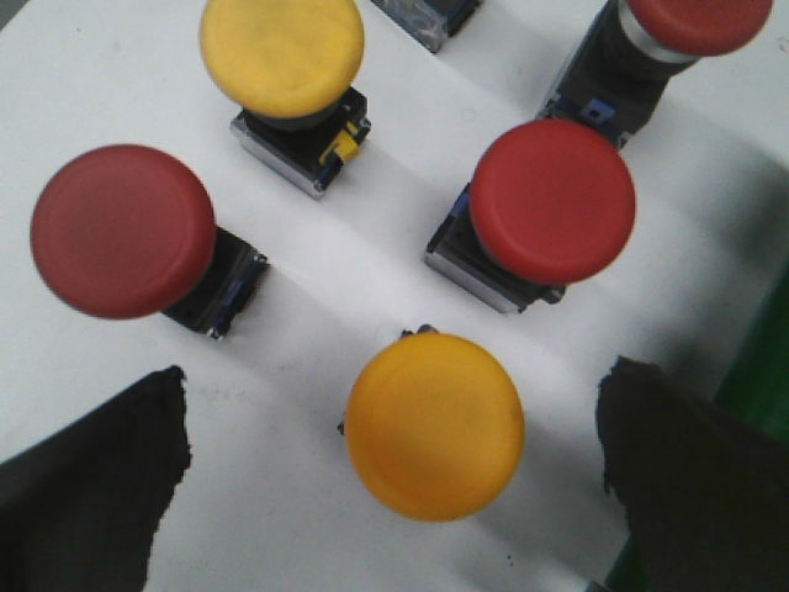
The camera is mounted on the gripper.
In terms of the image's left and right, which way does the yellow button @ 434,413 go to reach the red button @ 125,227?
left
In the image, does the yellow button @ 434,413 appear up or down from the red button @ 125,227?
down
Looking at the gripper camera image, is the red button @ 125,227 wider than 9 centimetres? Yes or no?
no
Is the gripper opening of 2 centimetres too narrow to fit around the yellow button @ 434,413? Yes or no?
yes
